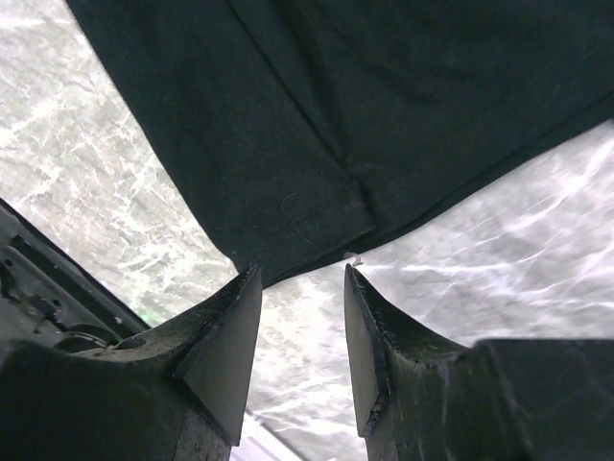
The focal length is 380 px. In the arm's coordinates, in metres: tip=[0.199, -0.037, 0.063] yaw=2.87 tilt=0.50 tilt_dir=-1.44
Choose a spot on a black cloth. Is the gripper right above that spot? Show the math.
Black cloth: at (314, 127)
Going straight down, the gripper lands at: (326, 224)
Error right in the picture ≈ -0.006 m
Error up in the picture ≈ 0.048 m
Picture right, in the arm's axes = (cos(yaw), sin(yaw)) = (cos(2.87), sin(2.87)) = (-0.963, 0.268)
Picture up, in the arm's axes = (-sin(yaw), cos(yaw)) = (-0.268, -0.963)
Move = error right × picture right + error up × picture up = -0.006 × (-0.963, 0.268) + 0.048 × (-0.268, -0.963) = (-0.007, -0.048) m
Target = tip + move = (0.199, -0.037) + (-0.007, -0.048) = (0.192, -0.085) m
Distance to move = √((-0.007)² + (-0.048)²) = 0.049 m
Lined up (within 0.02 m)? 0.049 ≥ 0.02, so no
